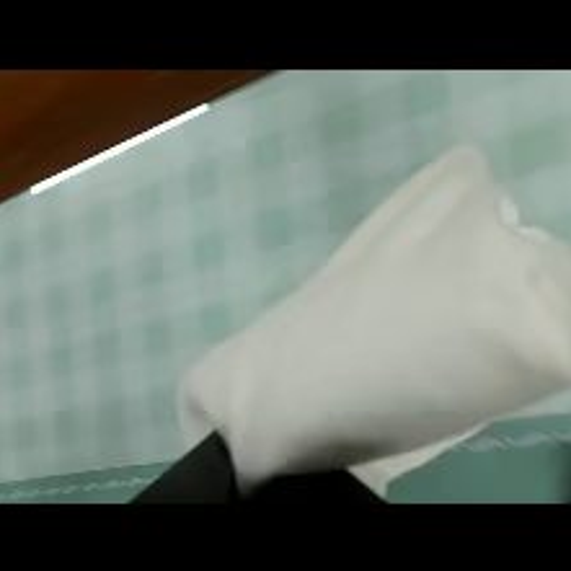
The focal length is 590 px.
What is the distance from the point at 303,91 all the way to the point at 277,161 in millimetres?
70

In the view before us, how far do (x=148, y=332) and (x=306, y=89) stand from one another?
1.014 feet

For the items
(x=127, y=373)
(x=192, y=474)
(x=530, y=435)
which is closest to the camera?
(x=192, y=474)

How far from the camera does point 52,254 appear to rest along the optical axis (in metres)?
0.742

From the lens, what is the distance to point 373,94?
559 millimetres

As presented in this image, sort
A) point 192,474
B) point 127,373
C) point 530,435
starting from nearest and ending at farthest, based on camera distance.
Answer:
point 192,474 → point 530,435 → point 127,373

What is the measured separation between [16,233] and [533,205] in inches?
24.50

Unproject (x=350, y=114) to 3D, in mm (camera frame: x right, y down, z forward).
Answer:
(60, -159, 568)

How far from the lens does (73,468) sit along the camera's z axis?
2.297 feet

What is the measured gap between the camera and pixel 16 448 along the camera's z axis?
2.448 ft

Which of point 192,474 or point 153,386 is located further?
point 153,386

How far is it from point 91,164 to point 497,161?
0.465 meters

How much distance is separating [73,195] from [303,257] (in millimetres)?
329

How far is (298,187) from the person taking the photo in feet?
1.939

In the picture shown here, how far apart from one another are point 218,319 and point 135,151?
0.745 ft

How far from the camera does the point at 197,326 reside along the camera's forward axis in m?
0.634

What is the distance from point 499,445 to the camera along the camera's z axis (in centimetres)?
49.0

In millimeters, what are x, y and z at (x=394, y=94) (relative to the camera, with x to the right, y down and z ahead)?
(97, -171, 550)

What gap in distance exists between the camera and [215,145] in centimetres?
63.7

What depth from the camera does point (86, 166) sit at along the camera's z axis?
2.375 ft

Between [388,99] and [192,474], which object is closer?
[192,474]

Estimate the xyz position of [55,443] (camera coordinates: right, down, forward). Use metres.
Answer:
(-0.287, 0.197, 0.716)

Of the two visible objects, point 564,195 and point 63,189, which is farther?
point 63,189
